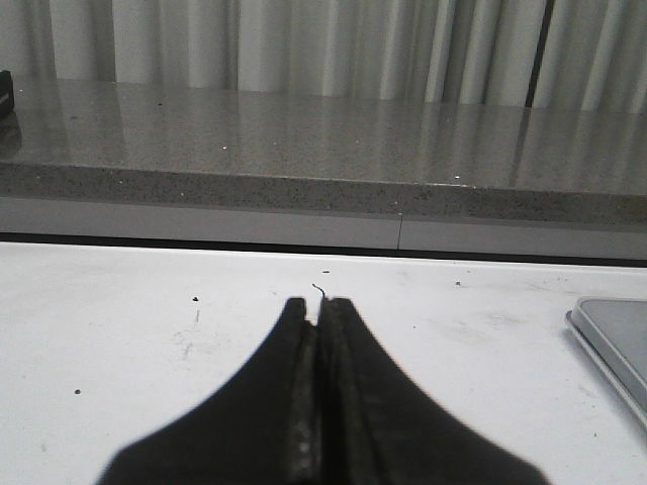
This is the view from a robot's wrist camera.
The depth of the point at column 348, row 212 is 0.588 metres.
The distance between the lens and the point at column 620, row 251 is 0.611 metres.
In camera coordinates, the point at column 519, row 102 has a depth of 1.160 metres.
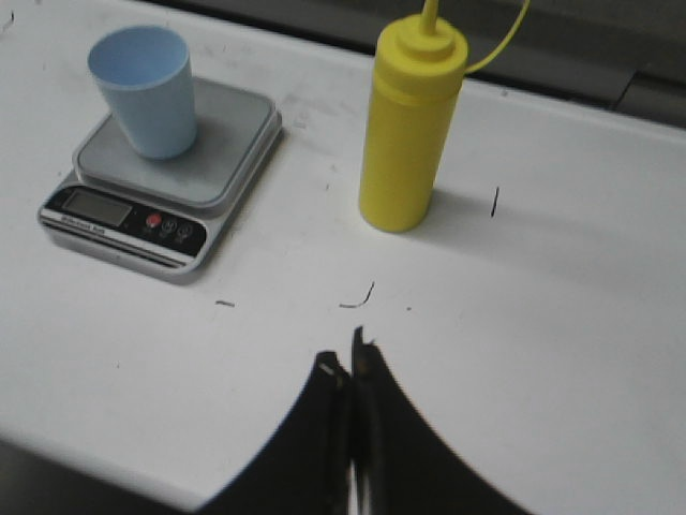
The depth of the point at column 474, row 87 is 0.587 metres.
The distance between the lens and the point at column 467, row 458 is 0.358 metres.
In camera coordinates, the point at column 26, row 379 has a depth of 0.378 metres.
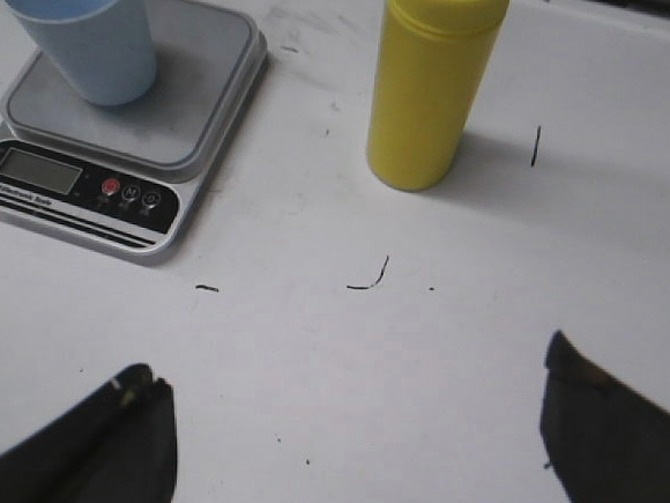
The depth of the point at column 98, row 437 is 0.088 metres.
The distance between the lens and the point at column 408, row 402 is 0.345 metres.
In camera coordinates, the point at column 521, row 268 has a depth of 0.386 metres.
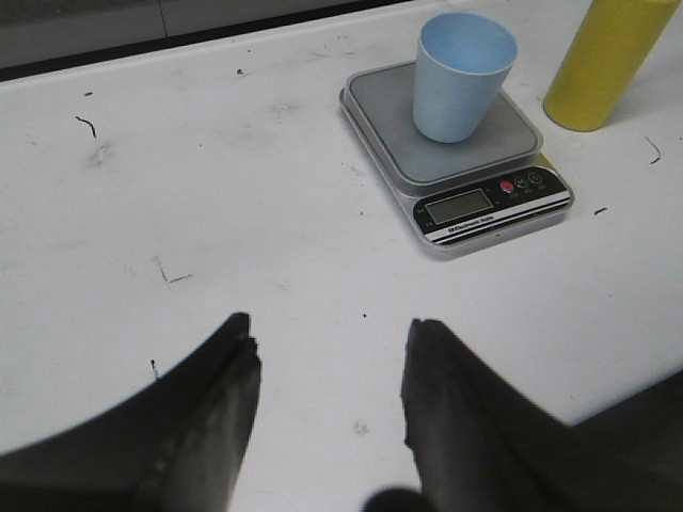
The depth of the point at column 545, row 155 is 0.506 metres.
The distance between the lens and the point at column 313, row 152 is 0.486 metres.
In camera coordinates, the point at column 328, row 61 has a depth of 0.564 metres.
